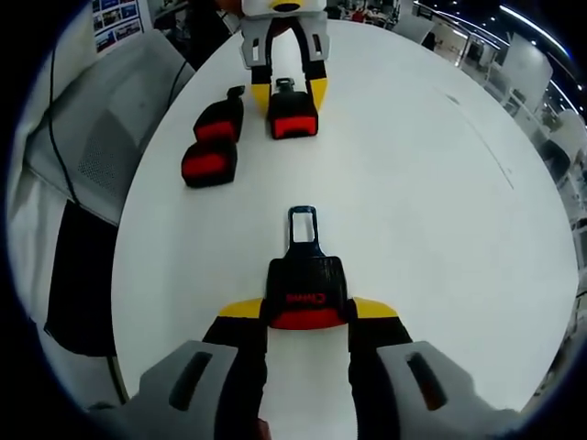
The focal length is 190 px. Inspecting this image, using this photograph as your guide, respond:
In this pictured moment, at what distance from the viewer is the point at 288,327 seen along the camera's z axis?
103 mm

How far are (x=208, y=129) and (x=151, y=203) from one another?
100 mm

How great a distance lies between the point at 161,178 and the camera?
7.16 inches

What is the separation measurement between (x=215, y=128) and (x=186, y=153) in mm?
40

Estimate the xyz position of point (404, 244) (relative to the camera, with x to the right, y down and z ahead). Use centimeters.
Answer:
(9.2, 2.1, 14.8)

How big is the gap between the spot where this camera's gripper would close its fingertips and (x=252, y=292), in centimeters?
3.8

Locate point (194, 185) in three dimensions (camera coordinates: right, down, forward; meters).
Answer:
(-0.099, -0.033, 0.167)

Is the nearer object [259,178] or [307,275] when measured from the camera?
[307,275]

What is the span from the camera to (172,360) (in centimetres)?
4.4

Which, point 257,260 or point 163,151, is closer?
point 257,260

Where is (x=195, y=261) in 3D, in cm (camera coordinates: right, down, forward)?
(-8.3, 3.4, 14.0)

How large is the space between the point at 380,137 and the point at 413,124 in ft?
0.290

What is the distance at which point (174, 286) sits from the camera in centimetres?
12.9

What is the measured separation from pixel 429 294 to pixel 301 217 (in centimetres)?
12.9

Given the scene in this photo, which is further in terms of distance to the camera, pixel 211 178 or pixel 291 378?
pixel 211 178

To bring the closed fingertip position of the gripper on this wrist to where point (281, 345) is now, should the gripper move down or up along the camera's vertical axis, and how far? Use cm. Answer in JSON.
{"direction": "down", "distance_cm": 2.5}

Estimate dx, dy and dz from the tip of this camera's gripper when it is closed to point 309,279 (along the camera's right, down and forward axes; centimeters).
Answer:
(0.3, -2.4, -0.6)

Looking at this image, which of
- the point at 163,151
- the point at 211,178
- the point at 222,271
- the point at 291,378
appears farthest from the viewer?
the point at 163,151

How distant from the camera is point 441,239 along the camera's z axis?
0.149m

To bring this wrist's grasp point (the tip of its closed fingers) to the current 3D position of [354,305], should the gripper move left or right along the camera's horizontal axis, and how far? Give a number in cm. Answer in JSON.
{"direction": "right", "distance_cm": 2.8}

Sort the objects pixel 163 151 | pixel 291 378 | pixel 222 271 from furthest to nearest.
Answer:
pixel 163 151, pixel 222 271, pixel 291 378

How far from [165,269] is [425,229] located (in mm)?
236

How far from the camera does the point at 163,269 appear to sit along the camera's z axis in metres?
0.135

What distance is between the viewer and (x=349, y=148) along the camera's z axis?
199 millimetres

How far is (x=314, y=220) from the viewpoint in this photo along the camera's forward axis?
15.3cm

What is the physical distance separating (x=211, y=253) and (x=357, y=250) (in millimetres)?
116

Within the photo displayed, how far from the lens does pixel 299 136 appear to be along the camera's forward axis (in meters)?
0.199
